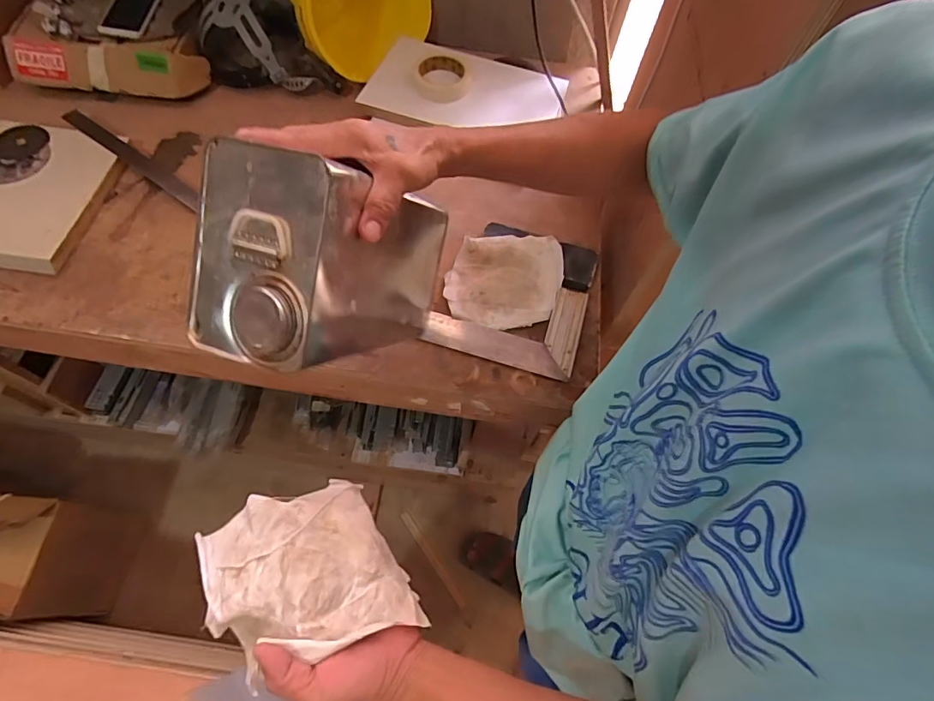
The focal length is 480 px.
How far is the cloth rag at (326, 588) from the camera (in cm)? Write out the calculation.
Opposite edges: (204, 626), (391, 551)
Physical size ≈ 17.5 cm
Apparent size = √((391 − 204)² + (626 − 551)²) = 201 px
Distance from the camera = focal length × physical size / apparent size = 480 × 17.5 / 201 = 41.8 cm
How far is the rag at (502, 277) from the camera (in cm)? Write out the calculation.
Opposite edges: (443, 282), (562, 282)
Physical size ≈ 16.8 cm
Apparent size = 562 − 443 = 119 px
Distance from the camera = focal length × physical size / apparent size = 480 × 16.8 / 119 = 67.8 cm
